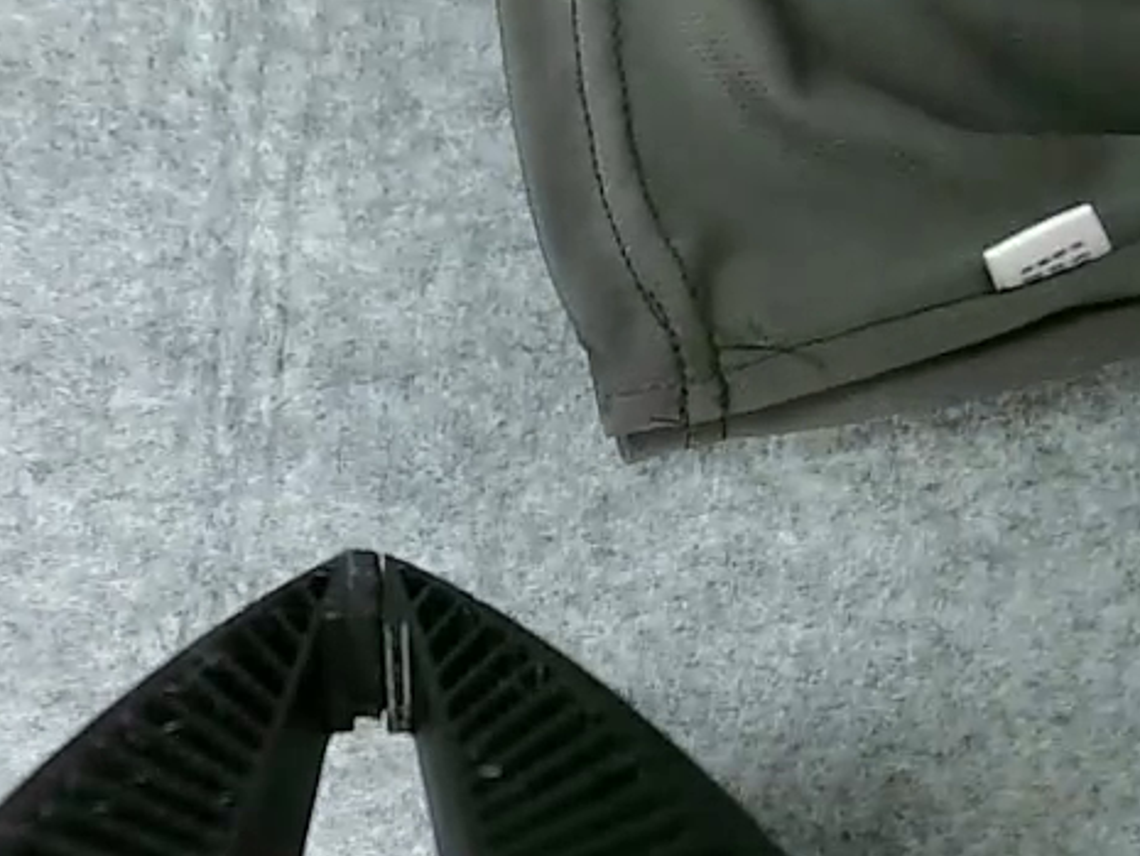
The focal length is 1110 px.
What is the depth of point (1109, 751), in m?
0.212
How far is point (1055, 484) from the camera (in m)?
0.201
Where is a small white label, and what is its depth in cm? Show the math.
Pixel: (1043, 251)
Edges: (989, 271), (1103, 226)
Apparent size = sqrt((1103 - 989)^2 + (271 - 226)^2) = 123 px
Real size ≈ 2.0 cm
Distance = focal length * real size / apparent size = 1110 * 2.0 / 123 = 18.0 cm
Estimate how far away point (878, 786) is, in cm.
21.6
